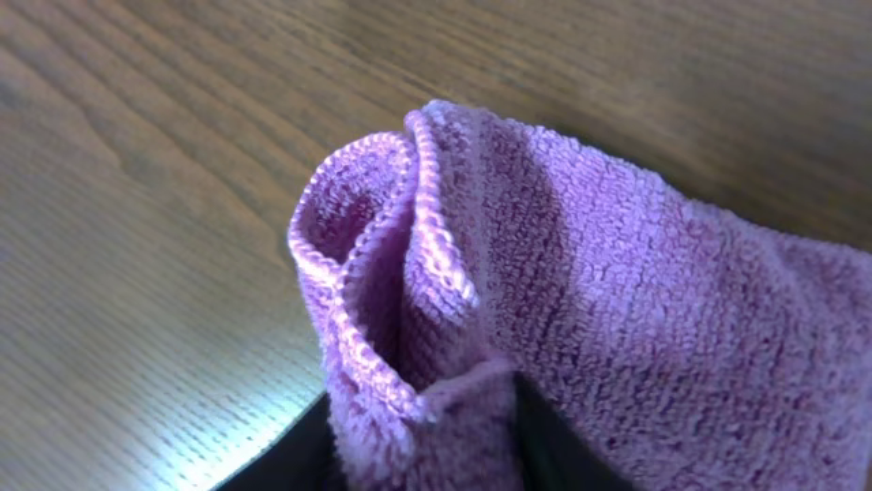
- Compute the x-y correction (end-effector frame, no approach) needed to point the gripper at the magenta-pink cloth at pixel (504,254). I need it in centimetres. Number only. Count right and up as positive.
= (2.3, 1.0)
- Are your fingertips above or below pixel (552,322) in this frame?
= below
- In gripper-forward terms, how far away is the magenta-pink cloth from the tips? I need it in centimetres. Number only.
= 5.5
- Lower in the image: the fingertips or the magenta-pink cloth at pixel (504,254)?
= the fingertips
